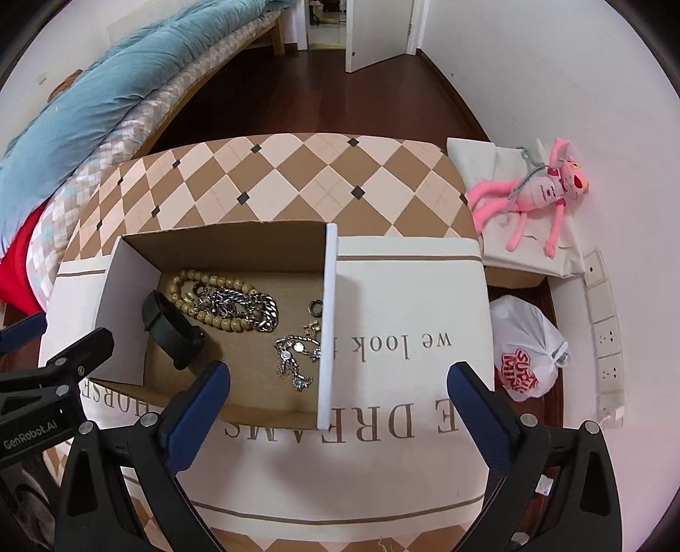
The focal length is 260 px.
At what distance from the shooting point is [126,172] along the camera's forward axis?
0.29m

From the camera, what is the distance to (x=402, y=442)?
0.569ft

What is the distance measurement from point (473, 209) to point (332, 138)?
0.42 meters

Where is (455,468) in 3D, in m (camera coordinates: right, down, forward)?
(0.097, 0.148, 0.162)

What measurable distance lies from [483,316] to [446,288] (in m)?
0.04

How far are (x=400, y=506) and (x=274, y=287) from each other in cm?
21.4

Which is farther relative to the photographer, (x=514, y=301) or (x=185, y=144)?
(x=185, y=144)

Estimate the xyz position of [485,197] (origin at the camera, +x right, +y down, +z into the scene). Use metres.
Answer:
(0.376, -0.235, 0.564)

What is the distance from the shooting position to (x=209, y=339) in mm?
199

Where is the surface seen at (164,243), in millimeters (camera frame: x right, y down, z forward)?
(-137, -36, 172)

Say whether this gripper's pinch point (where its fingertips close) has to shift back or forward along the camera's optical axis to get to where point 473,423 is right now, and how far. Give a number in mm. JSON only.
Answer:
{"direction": "back", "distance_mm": 51}

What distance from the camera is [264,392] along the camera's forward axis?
18.6 centimetres

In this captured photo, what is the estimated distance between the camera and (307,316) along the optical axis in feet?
0.68

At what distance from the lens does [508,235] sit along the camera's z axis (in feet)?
1.77

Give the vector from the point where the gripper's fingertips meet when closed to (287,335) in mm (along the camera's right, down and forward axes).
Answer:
(-41, 0, 73)

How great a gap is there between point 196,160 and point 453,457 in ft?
1.42

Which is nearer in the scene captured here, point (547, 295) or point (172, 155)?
point (172, 155)

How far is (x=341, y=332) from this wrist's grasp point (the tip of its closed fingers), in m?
0.08

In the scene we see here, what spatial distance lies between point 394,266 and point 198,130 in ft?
4.33

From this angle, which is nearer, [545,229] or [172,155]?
[172,155]

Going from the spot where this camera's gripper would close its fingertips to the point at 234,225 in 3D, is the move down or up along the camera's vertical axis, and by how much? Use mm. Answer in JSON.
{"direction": "up", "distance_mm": 78}

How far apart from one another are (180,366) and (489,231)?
0.62 m

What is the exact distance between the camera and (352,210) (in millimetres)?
248

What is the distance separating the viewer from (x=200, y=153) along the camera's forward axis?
28.6cm

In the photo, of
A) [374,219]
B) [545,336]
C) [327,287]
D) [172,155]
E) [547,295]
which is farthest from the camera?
[547,295]

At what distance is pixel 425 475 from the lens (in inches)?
6.37

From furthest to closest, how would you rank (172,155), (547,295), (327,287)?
(547,295) > (172,155) > (327,287)
